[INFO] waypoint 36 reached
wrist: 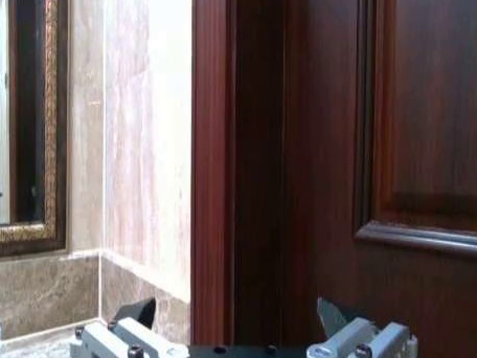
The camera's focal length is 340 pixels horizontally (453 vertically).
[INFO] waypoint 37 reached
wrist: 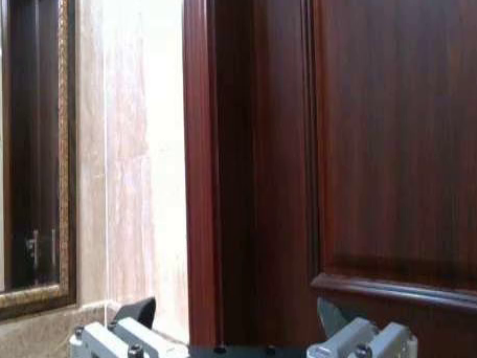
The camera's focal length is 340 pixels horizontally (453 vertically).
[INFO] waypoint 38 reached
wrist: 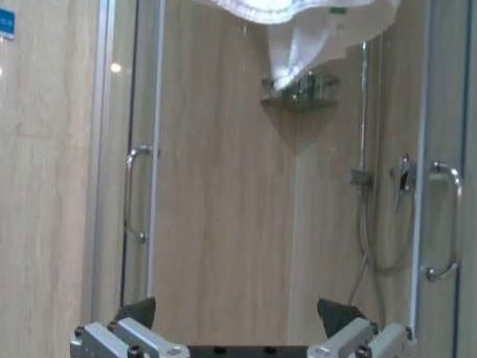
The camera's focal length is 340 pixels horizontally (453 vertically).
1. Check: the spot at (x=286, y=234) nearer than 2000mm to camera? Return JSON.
{"result": true}
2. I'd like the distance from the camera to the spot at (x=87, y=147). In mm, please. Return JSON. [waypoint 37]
{"result_mm": 853}
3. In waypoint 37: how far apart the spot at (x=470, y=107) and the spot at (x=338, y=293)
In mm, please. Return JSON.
{"result_mm": 255}
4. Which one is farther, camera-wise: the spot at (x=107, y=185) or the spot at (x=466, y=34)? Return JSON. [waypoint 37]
{"result": "spot at (x=107, y=185)"}
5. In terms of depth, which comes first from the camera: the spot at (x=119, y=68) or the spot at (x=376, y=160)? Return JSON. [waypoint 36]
{"result": "spot at (x=376, y=160)"}
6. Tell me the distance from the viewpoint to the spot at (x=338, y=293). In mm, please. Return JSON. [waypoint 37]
{"result_mm": 528}
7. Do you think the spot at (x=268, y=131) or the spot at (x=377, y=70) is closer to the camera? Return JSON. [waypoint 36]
{"result": "spot at (x=377, y=70)"}
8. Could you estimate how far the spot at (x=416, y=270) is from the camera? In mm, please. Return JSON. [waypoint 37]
{"result_mm": 460}
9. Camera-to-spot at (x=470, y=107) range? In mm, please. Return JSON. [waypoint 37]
{"result_mm": 428}
